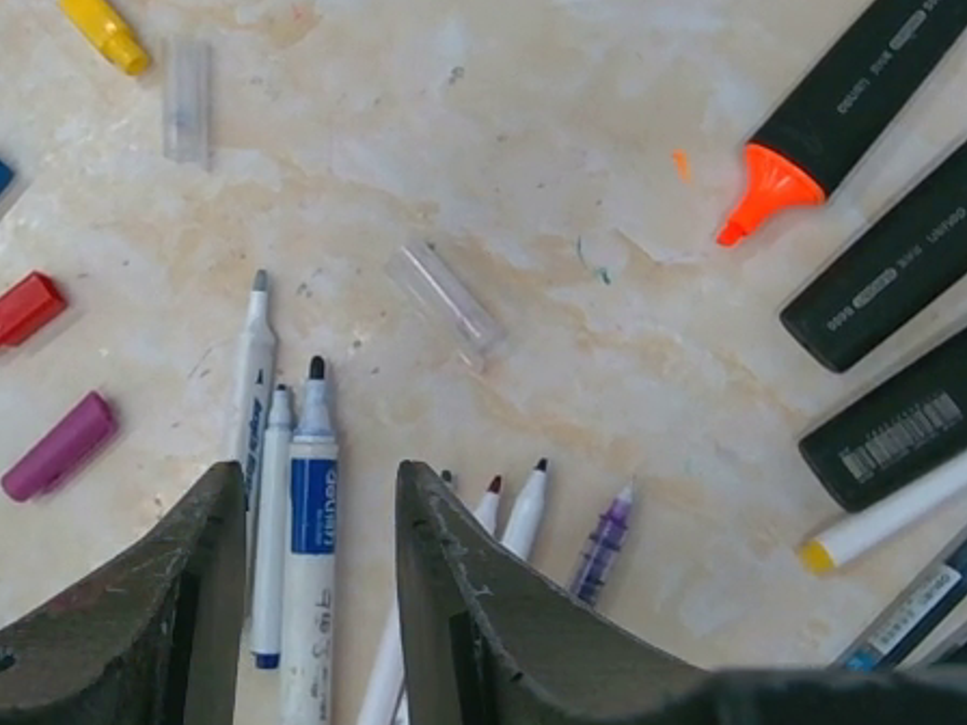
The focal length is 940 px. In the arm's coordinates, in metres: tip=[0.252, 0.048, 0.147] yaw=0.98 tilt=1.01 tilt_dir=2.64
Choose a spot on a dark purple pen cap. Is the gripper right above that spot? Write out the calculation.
Dark purple pen cap: at (80, 432)
Where the gripper would land: (392, 485)
Offset right in the picture ≈ -0.098 m
Offset up in the picture ≈ 0.016 m
Picture right, in the arm's axes = (cos(yaw), sin(yaw)) = (cos(0.98), sin(0.98)) = (0.557, 0.830)
Picture up, in the arm's axes = (-sin(yaw), cos(yaw)) = (-0.830, 0.557)
Move = offset right × picture right + offset up × picture up = -0.098 × (0.557, 0.830) + 0.016 × (-0.830, 0.557) = (-0.068, -0.072) m
New position = tip + move = (0.252, 0.048) + (-0.068, -0.072) = (0.184, -0.024) m
Length of the move = √((-0.068)² + (-0.072)²) = 0.099 m
Lined up (within 0.02 m)? 0.099 ≥ 0.02, so no
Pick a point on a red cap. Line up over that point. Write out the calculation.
Red cap: at (31, 303)
Where the gripper would land: (392, 485)
Offset right in the picture ≈ -0.114 m
Offset up in the picture ≈ 0.057 m
Picture right, in the arm's axes = (cos(yaw), sin(yaw)) = (cos(0.98), sin(0.98)) = (0.557, 0.830)
Picture up, in the arm's axes = (-sin(yaw), cos(yaw)) = (-0.830, 0.557)
Move = offset right × picture right + offset up × picture up = -0.114 × (0.557, 0.830) + 0.057 × (-0.830, 0.557) = (-0.111, -0.063) m
New position = tip + move = (0.252, 0.048) + (-0.111, -0.063) = (0.141, -0.015) m
Length of the move = √((-0.111)² + (-0.063)²) = 0.128 m
Lined up to begin with (within 0.02 m)? 0.128 ≥ 0.02, so no
